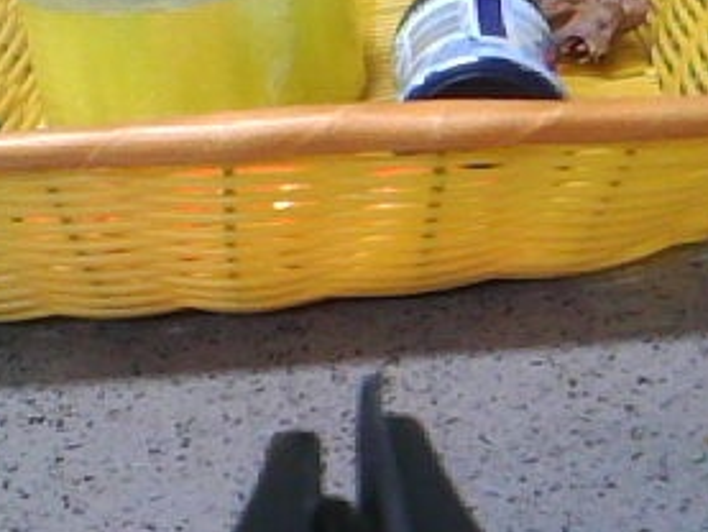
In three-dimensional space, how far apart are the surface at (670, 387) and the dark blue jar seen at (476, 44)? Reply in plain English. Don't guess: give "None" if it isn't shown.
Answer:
Close to 10.0 cm.
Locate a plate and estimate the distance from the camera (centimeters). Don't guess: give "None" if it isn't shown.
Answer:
None
